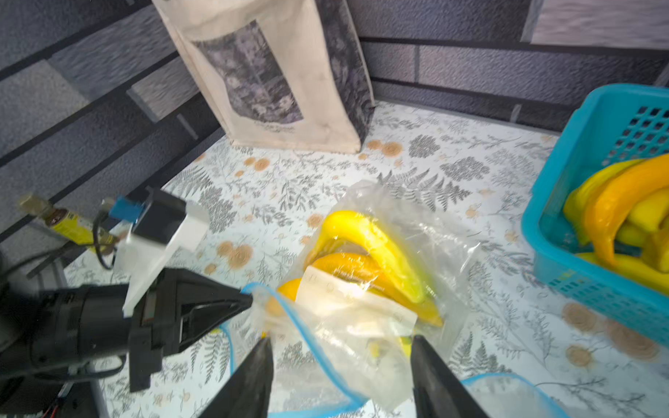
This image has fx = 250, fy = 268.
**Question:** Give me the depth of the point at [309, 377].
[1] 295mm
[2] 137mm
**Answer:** 1

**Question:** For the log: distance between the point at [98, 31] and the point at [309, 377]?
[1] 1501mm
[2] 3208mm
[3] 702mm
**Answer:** 3

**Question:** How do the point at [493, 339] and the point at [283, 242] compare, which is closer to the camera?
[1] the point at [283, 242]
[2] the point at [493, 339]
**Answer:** 2

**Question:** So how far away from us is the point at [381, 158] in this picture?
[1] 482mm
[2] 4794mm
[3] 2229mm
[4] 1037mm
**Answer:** 1

